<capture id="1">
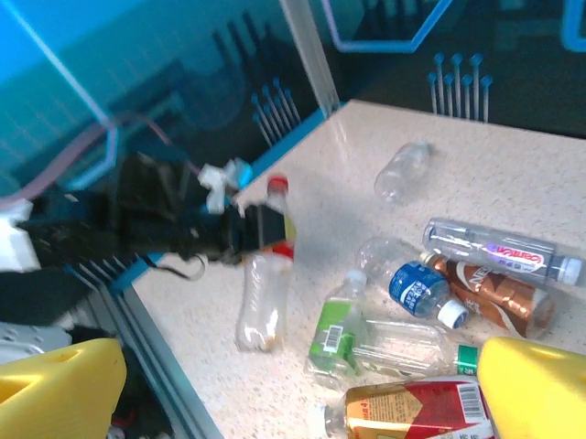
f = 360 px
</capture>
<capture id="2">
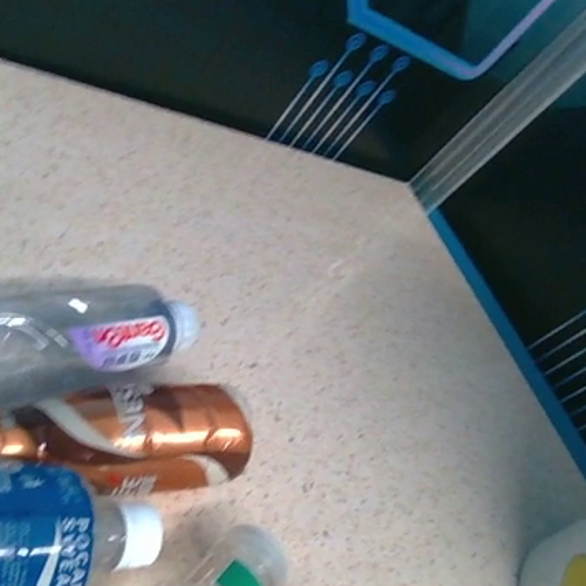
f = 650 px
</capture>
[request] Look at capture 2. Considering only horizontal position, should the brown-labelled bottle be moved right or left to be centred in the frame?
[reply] Right.
